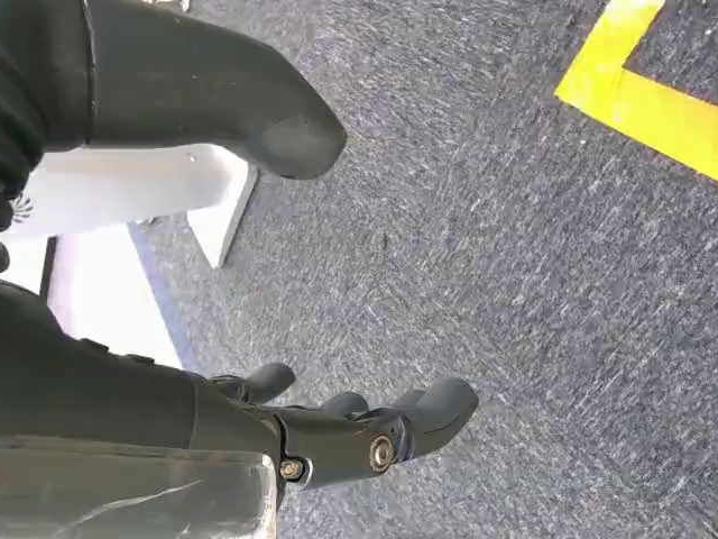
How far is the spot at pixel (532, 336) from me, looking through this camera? 667 mm
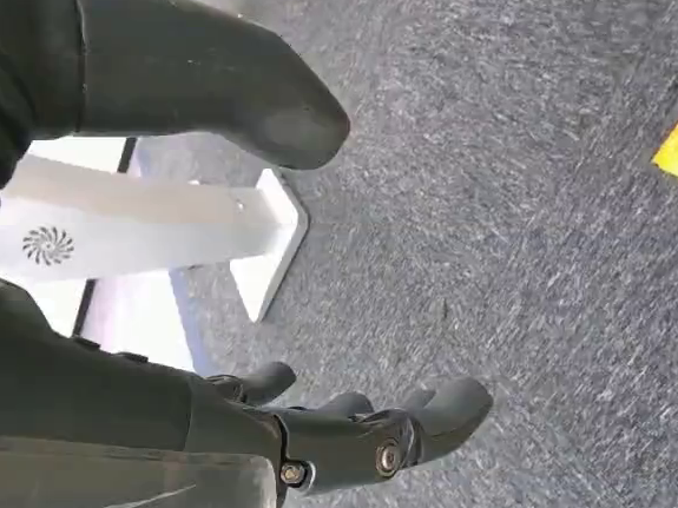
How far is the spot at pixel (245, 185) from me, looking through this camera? 1503 mm
